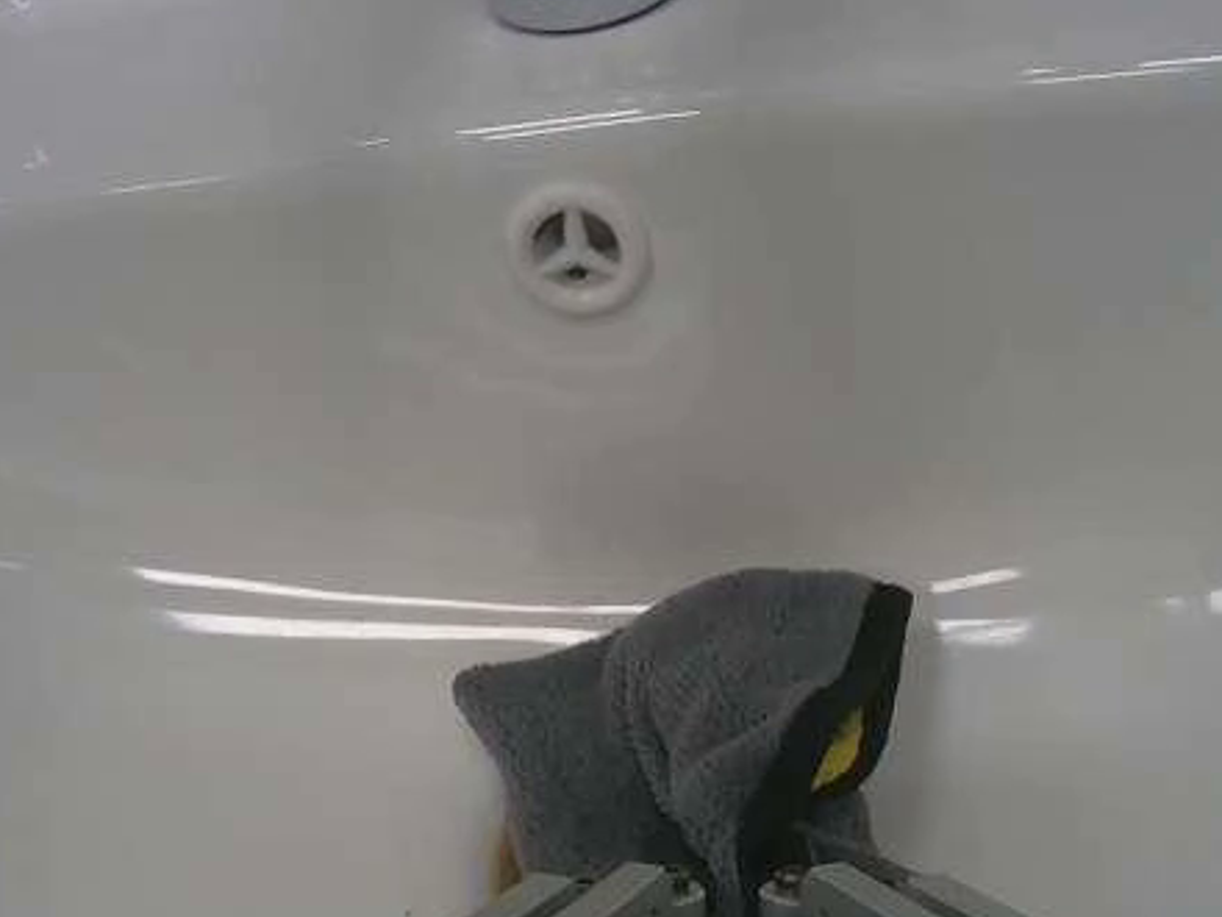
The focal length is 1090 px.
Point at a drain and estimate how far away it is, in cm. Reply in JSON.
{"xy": [576, 234], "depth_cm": 21.8}
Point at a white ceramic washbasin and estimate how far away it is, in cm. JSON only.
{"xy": [1106, 282], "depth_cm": 21.1}
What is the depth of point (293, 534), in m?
0.27
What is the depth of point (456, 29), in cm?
23.5
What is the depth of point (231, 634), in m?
0.28
